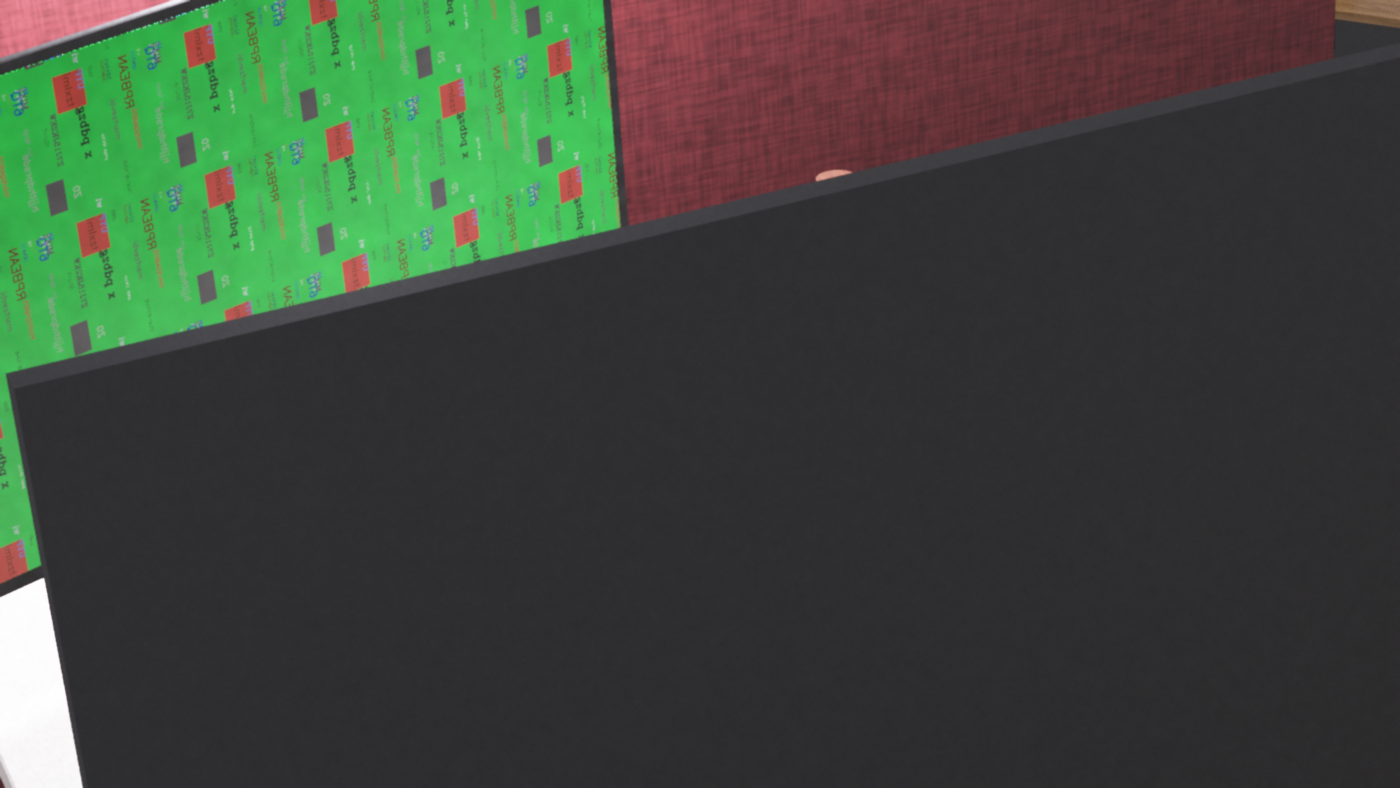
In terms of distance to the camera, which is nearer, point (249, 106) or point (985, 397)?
point (985, 397)

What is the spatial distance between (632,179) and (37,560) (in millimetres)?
864

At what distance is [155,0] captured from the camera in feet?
8.465

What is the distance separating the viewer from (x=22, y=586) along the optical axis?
215.5 cm

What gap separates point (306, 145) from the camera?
2.211 m

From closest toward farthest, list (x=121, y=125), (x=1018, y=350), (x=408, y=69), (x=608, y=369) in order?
(x=608, y=369) < (x=1018, y=350) < (x=121, y=125) < (x=408, y=69)

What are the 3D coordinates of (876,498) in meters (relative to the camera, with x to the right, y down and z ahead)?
(0.105, 0.062, 1.791)

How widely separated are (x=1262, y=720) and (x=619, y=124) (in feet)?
2.458

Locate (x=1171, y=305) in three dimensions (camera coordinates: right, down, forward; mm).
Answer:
(285, -54, 1825)

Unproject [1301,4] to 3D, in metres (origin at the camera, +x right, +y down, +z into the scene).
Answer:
(0.616, -0.399, 3.089)

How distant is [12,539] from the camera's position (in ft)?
7.007

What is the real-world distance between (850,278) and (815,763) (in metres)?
0.322

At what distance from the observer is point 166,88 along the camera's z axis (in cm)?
211.0

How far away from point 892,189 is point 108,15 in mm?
1077

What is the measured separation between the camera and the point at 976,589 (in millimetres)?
1851

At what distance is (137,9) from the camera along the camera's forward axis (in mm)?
2577

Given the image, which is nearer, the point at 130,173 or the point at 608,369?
the point at 608,369

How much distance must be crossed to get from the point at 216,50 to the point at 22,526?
0.364 meters

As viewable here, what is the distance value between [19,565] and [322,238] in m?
0.329

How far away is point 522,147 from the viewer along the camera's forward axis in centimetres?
236.0

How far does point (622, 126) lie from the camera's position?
281.8cm

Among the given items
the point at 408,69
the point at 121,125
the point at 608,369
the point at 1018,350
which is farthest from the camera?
the point at 408,69
